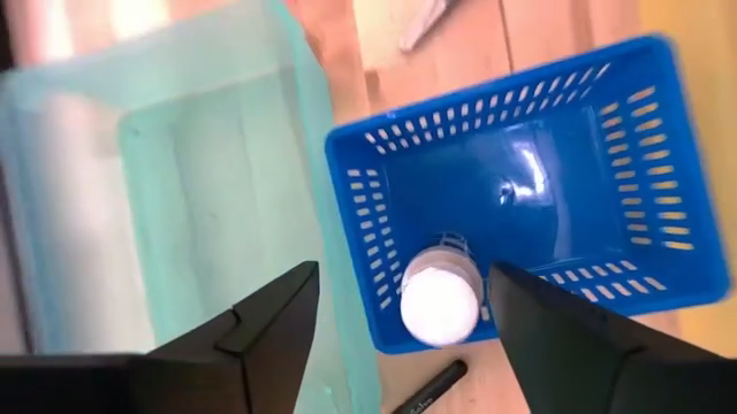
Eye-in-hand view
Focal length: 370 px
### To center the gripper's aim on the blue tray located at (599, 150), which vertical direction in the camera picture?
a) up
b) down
a) up

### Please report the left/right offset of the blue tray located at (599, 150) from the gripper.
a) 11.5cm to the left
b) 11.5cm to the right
b) 11.5cm to the right

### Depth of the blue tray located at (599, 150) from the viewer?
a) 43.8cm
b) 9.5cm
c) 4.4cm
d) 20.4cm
d) 20.4cm

